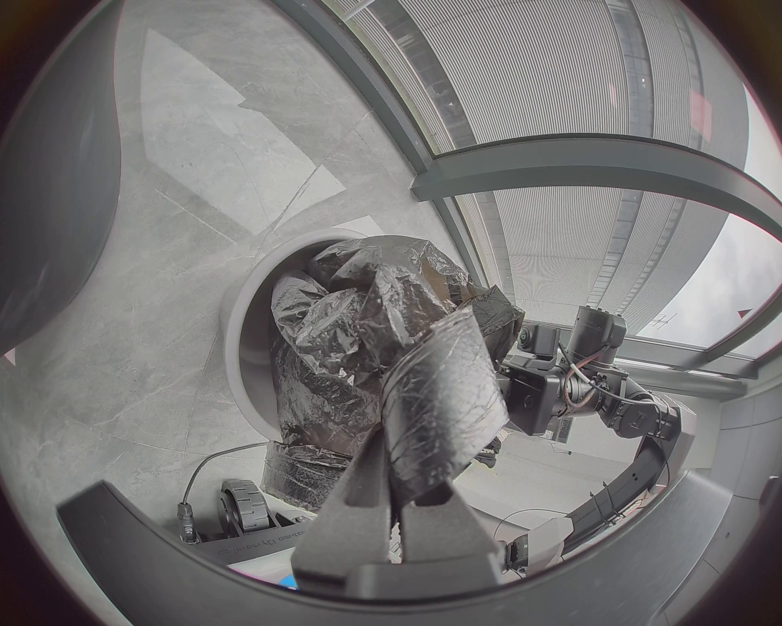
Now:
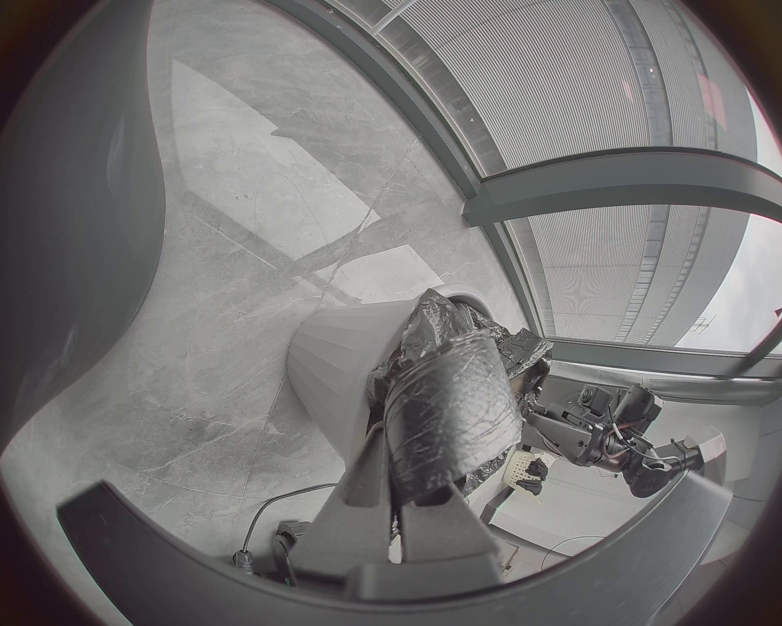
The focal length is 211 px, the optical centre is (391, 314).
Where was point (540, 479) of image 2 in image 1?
[494, 453]
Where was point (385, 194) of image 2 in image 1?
[326, 163]
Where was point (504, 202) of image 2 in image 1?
[456, 177]
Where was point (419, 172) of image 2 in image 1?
[366, 145]
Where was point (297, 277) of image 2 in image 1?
[233, 238]
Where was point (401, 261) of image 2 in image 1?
[339, 227]
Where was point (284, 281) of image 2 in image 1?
[220, 241]
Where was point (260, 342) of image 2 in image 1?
[196, 297]
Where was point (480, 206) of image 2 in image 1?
[431, 181]
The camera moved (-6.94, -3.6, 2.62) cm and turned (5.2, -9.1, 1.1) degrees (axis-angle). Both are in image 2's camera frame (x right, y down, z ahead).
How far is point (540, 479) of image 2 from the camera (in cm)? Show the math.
Same point in image 1: (494, 453)
Lens distortion: too large to triangulate
Depth by eye ≈ 109.9 cm
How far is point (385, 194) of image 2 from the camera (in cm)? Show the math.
Same point in image 1: (326, 163)
Lens distortion: too large to triangulate
Depth by eye ≈ 41.7 cm
